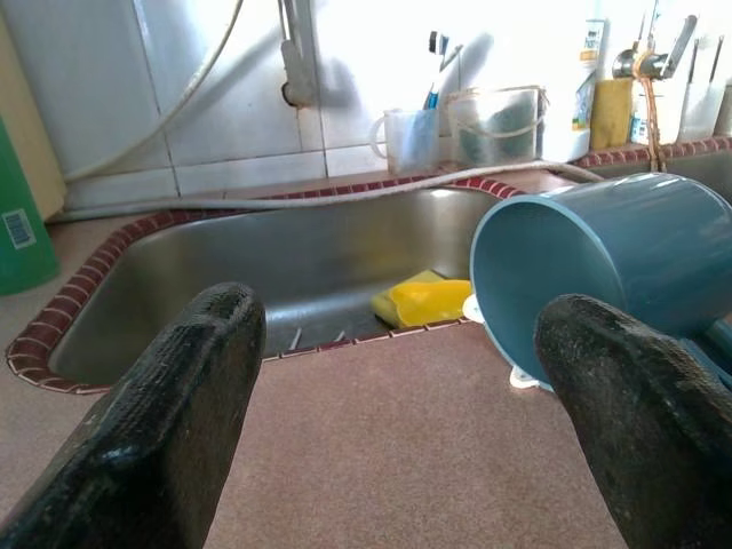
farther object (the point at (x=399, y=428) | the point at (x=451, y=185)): The point at (x=451, y=185).
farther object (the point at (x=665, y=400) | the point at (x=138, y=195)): The point at (x=138, y=195).
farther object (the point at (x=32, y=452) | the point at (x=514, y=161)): The point at (x=514, y=161).
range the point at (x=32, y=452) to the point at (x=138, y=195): 0.444 metres.
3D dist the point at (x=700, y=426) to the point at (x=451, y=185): 0.521 metres.
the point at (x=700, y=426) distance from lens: 0.059 metres.
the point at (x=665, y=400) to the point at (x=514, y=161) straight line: 0.529 metres.
